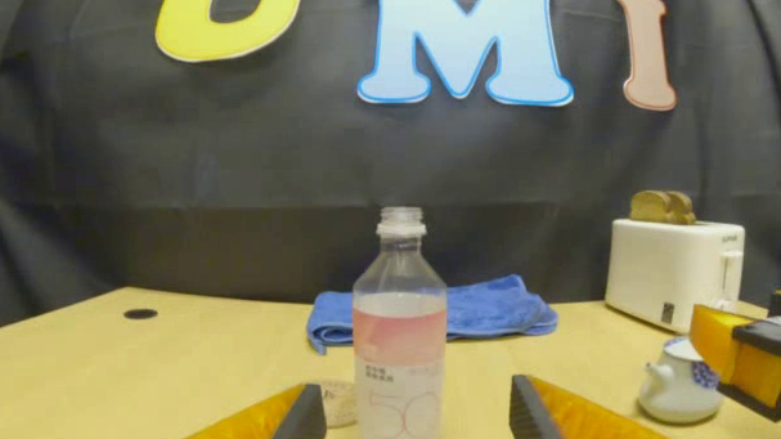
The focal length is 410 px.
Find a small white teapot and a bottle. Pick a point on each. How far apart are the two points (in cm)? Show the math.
Small white teapot: at (682, 382), depth: about 26.0 cm
Bottle: at (396, 289), depth: about 25.7 cm
Gap in the image plane: about 26.2 cm
Depth gap = 26.0 - 25.7 = 0.3 cm
Straight-line distance = sqrt(gap in the image plane^2 + depth gap^2) = sqrt(26.2^2 + 0.3^2) = 26.2 cm
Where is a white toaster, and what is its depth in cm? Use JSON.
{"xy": [677, 263], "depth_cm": 50.4}
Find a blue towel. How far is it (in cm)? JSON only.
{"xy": [493, 308], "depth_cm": 60.8}
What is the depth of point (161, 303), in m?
0.673
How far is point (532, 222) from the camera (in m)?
0.716
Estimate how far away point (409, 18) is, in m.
0.708
